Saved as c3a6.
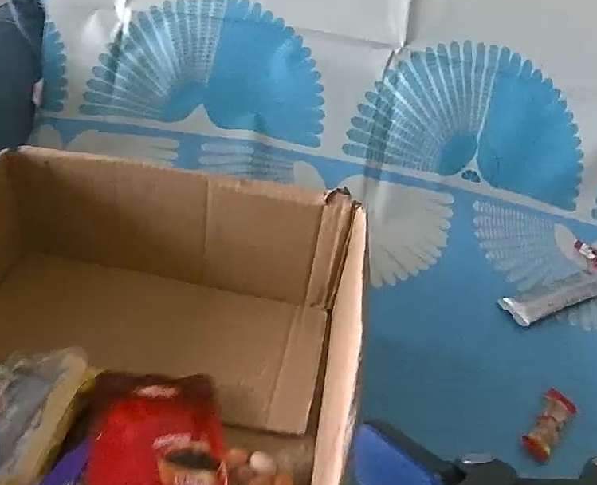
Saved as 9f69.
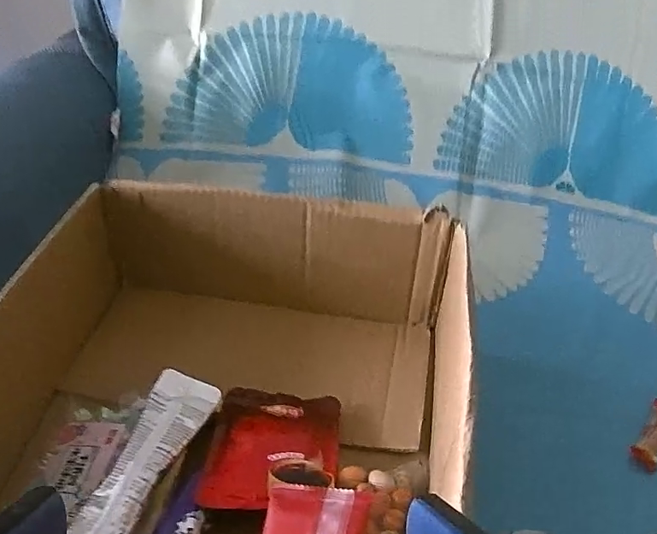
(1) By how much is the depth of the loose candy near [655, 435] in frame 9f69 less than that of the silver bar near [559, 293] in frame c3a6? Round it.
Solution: 0.11 metres
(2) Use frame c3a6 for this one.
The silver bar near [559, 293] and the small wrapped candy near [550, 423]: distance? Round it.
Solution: roughly 0.17 metres
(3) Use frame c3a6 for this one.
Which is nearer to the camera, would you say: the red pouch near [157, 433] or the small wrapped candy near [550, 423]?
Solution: the red pouch
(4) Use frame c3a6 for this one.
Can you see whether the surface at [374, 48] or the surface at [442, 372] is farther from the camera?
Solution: the surface at [374, 48]
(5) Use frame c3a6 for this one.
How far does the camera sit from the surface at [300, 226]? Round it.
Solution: roughly 0.44 metres
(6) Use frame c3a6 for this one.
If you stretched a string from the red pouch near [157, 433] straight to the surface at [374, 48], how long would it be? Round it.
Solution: roughly 0.47 metres
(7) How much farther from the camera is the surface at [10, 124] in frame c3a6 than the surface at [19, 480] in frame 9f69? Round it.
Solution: 0.23 metres
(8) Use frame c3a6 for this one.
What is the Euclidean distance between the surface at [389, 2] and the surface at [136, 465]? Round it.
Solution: roughly 0.52 metres
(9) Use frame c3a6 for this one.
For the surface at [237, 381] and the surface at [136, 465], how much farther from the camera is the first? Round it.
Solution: roughly 0.11 metres
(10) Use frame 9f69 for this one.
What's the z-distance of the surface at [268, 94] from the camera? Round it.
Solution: roughly 0.68 metres
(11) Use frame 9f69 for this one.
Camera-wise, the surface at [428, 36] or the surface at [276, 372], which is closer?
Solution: the surface at [276, 372]
